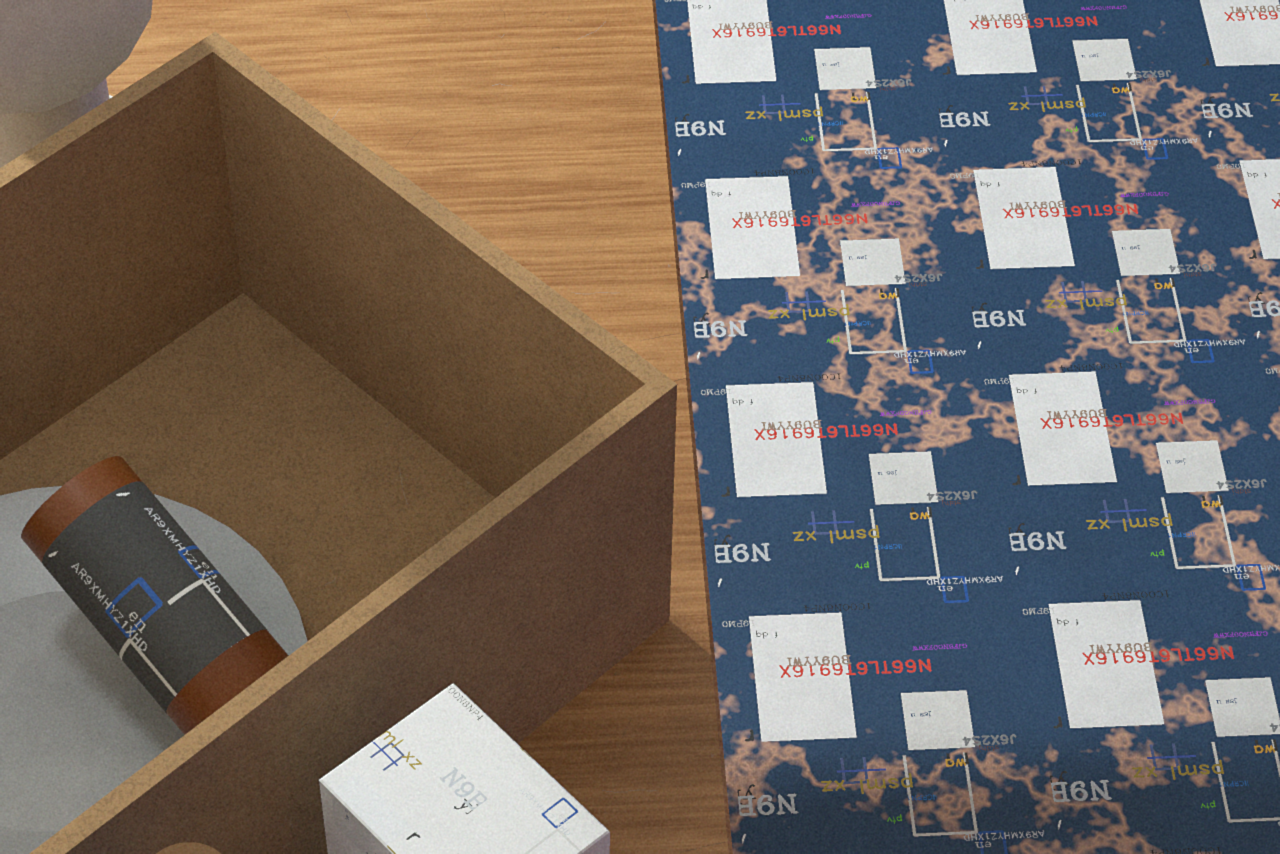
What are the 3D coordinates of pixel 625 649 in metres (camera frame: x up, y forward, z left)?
(-0.102, 1.469, 0.007)

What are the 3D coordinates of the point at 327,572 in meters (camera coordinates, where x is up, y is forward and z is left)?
(-0.068, 1.498, 0.146)

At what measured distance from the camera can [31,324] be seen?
4.906 feet

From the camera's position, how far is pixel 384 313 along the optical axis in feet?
4.927

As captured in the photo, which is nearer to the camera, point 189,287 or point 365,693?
point 365,693

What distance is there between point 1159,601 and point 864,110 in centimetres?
52.8

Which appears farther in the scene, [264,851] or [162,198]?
[162,198]

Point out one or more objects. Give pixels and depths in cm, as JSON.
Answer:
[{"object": "bottle", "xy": [150, 592], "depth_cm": 137.9}]

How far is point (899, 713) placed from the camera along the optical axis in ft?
7.334

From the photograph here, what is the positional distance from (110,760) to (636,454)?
0.278m

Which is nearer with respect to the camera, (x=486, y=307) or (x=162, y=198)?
(x=486, y=307)

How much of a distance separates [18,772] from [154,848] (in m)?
0.189

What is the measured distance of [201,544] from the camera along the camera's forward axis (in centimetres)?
148.6

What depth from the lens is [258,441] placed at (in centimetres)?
154.7

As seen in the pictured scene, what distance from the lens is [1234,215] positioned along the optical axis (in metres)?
2.541

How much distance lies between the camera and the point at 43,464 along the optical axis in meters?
1.537

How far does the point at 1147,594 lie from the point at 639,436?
102.1cm

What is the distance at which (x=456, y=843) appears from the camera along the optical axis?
122.1 centimetres
